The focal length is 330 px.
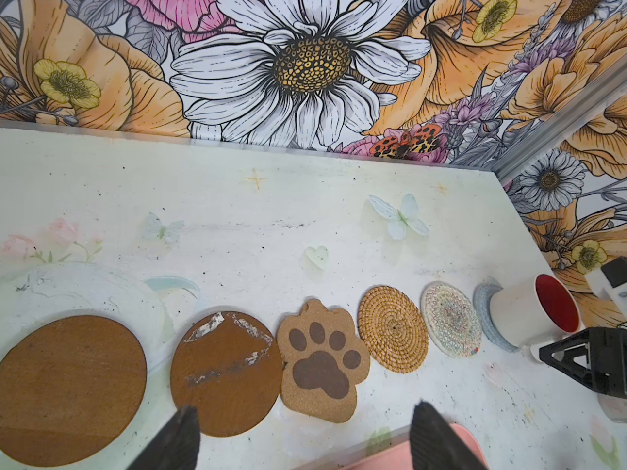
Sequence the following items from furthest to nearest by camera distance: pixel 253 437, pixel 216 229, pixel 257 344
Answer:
pixel 216 229, pixel 257 344, pixel 253 437

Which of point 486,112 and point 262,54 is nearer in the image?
point 262,54

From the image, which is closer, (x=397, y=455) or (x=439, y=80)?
(x=397, y=455)

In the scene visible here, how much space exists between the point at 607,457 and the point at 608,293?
260 mm

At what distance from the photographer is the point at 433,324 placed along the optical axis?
0.460 meters

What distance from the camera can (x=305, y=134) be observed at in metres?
0.537

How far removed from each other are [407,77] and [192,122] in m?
0.322

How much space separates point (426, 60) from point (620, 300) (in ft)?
1.225

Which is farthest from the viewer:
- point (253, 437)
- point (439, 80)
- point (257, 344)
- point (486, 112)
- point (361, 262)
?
point (486, 112)

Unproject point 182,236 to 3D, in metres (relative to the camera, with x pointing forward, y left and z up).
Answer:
(0.380, 0.154, -0.002)

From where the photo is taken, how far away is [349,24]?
0.403 meters

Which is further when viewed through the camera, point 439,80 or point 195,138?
point 439,80

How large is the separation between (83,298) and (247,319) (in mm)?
158

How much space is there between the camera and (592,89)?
0.628 meters

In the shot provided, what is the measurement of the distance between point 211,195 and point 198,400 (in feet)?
0.761

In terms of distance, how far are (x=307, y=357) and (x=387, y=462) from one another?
0.130m

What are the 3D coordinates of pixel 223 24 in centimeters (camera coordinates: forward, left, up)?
(36.2, 10.0, 21.8)

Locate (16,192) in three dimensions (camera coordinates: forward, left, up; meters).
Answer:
(0.331, 0.306, 0.040)

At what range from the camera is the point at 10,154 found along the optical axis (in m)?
0.347

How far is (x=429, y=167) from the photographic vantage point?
0.662 m

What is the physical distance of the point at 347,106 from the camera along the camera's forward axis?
0.513 metres

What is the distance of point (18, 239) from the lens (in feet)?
1.020

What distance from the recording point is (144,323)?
31.9 cm
